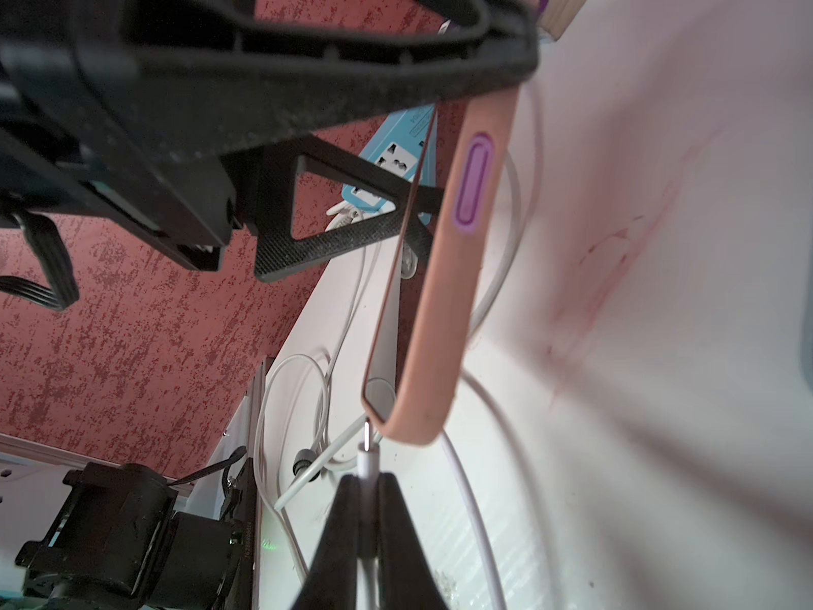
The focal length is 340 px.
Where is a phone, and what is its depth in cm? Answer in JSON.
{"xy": [429, 299], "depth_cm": 6.7}
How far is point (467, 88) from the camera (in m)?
0.072
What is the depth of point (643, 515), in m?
0.095
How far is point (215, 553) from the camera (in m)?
0.293
